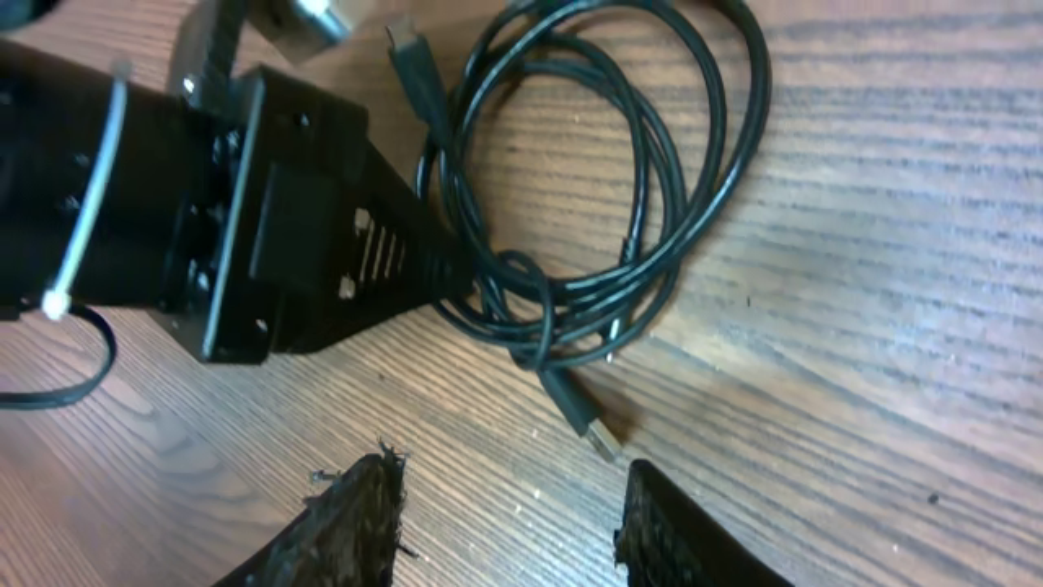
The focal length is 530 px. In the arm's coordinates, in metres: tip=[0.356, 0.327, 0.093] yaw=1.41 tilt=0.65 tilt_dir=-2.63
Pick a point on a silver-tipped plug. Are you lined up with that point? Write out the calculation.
Silver-tipped plug: pixel (582, 413)
Spot straight below the gripper: (641, 409)
Error right in the picture ≈ -0.020 m
Error up in the picture ≈ -0.002 m
Picture right, in the arm's axes = (cos(yaw), sin(yaw)) = (cos(1.41), sin(1.41)) = (0.160, 0.987)
Picture up, in the arm's axes = (-sin(yaw), cos(yaw)) = (-0.987, 0.160)
Move = error right × picture right + error up × picture up = -0.020 × (0.160, 0.987) + (-0.002) × (-0.987, 0.160) = (-0.001, -0.020) m
New position = tip + move = (0.356, 0.327) + (-0.001, -0.020) = (0.355, 0.307) m
Length of the move = √((-0.001)² + (-0.020)²) = 0.02002 m
Lined up (within 0.02 m)? 0.02002 ≥ 0.02, so no
